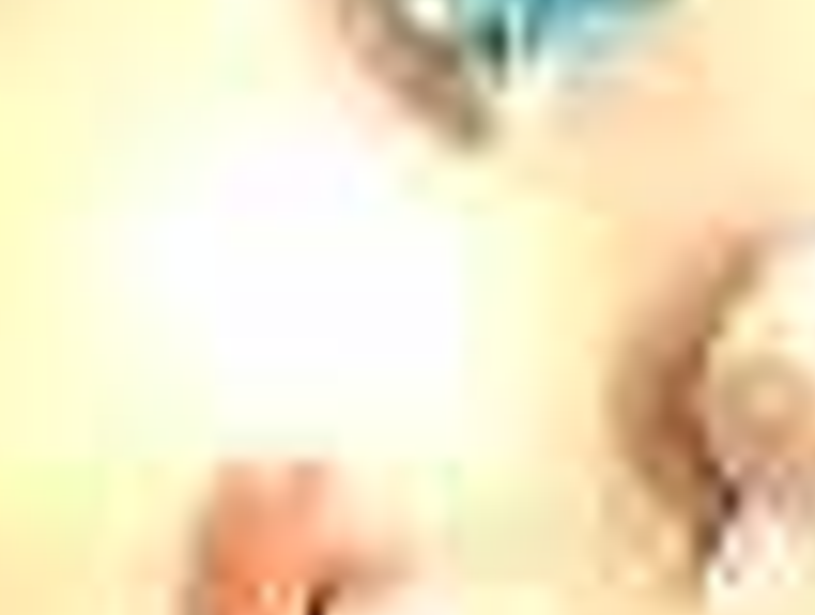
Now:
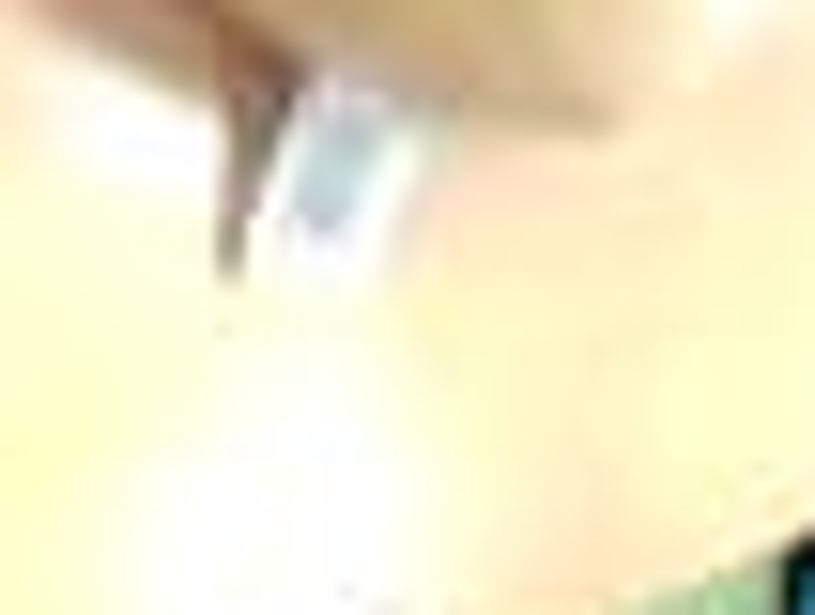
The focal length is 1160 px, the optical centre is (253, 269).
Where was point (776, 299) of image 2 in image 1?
out of view
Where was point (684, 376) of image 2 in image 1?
out of view
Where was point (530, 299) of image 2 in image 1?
out of view
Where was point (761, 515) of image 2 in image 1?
out of view
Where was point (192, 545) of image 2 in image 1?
out of view
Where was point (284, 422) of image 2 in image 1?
out of view
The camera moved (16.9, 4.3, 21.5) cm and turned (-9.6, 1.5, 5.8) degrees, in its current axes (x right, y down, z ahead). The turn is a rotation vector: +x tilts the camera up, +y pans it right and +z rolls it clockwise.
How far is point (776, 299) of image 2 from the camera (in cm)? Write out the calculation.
In image 1: out of view, so can't triangulate
Depth ≈ 30.8 cm
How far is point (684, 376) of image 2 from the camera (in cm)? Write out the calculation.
In image 1: out of view, so can't triangulate
Depth ≈ 29.4 cm
